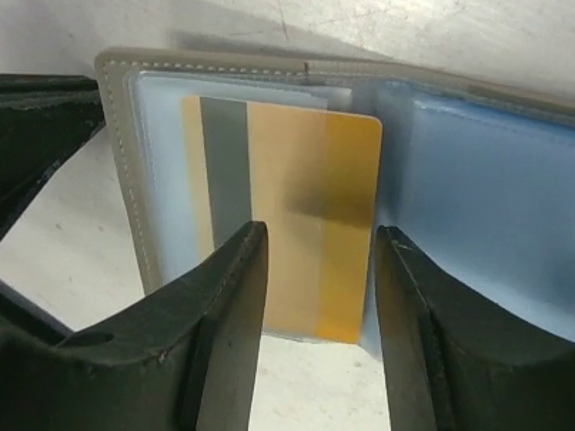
Quick sanity check: the spot at pixel (451,259) more than 200 millimetres out from the camera?
a: No
b: Yes
-> a
What distance separates the spot at pixel (261,64) from the camera?
a: 150 millimetres
b: 310 millimetres
-> a
Check which of the spot at pixel (72,43) and the spot at pixel (113,311) is farther from the camera.
a: the spot at pixel (113,311)
b: the spot at pixel (72,43)
-> a
Find the distance between the spot at pixel (451,259) and the spot at pixel (113,311).
a: 90 millimetres
b: 382 millimetres
c: 185 millimetres
-> c
I'd like to know the distance between the spot at pixel (336,180) and the spot at pixel (373,380).
a: 98 millimetres
b: 213 millimetres
-> a
How much deeper does the spot at pixel (373,380) sit in the image than the spot at pixel (336,180)?
a: 32 millimetres
b: 16 millimetres
c: 64 millimetres
-> c
